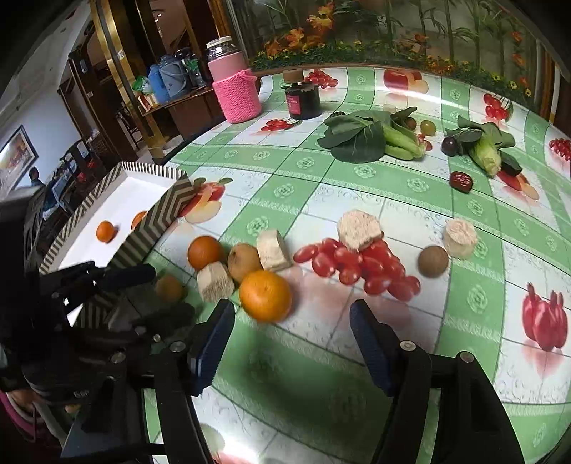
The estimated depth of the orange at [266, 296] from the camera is 12.3 cm.
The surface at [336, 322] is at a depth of 13.2 cm.
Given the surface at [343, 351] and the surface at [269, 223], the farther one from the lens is the surface at [269, 223].
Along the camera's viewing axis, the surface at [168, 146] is 161.9 cm out.
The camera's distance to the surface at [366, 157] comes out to 22.4 cm.
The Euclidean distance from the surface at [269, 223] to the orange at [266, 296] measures 8.7 cm.
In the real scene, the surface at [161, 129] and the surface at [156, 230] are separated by 202.4 cm, point to point.
